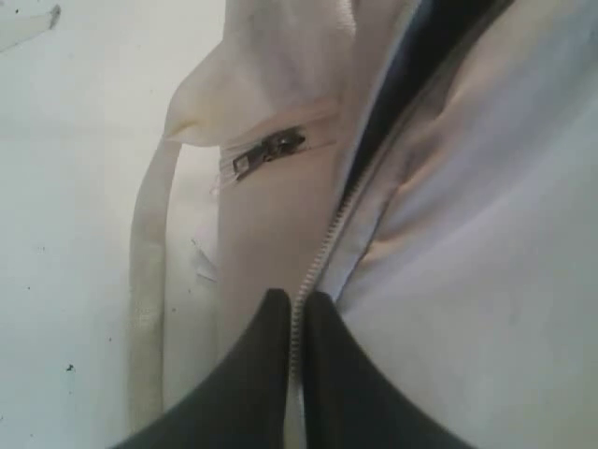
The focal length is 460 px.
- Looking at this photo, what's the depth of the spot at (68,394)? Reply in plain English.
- The depth is 25.6 centimetres.
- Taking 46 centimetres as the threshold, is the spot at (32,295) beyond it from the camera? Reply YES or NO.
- NO
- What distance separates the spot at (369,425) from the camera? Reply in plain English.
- Looks like 6.5 centimetres.
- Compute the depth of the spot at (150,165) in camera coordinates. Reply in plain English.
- Roughly 28.2 centimetres.
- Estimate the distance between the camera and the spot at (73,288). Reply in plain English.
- That's 26.7 centimetres.
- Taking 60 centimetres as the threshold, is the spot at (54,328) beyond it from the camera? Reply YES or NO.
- NO
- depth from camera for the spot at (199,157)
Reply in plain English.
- Roughly 28.3 centimetres from the viewpoint.
